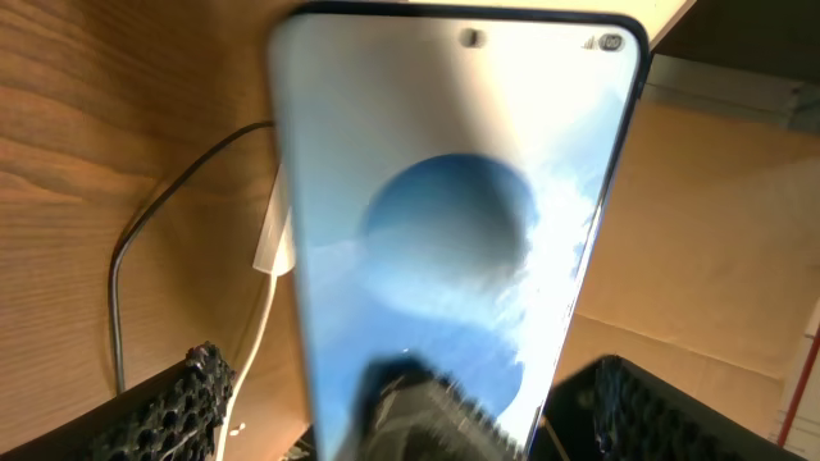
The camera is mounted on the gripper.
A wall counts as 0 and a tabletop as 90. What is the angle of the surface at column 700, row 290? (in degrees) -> 3
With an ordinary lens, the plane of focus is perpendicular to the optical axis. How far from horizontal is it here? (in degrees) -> 80
